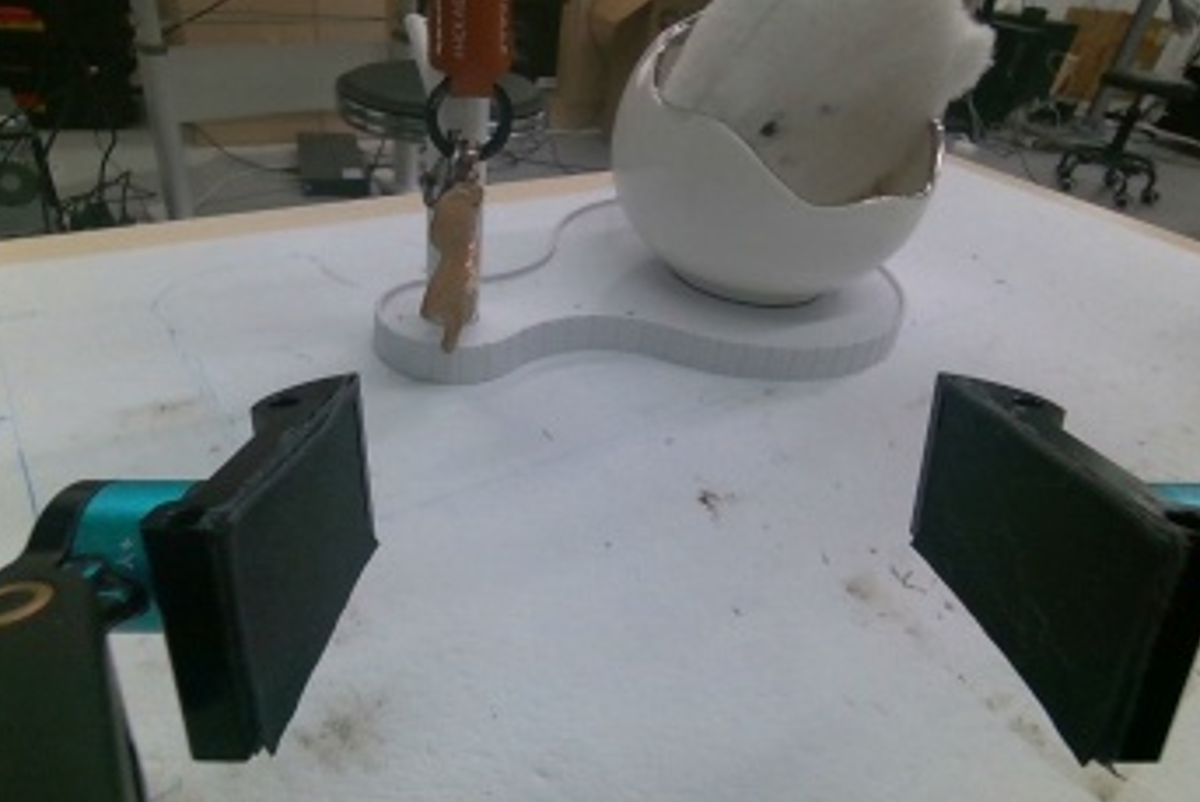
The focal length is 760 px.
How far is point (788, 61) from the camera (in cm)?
26.0
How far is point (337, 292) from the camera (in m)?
0.319
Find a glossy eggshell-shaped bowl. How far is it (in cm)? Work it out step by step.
Position in the image: (764, 246)
Opposite edges: (618, 127), (905, 240)
Span in the image = √((905 − 618)² + (240 − 127)²) = 308 px
True span ≈ 12.2 cm
Distance = focal length × true span ÷ span in the image = 760 × 12.2 ÷ 308 = 30.1 cm
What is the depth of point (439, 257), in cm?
25.8
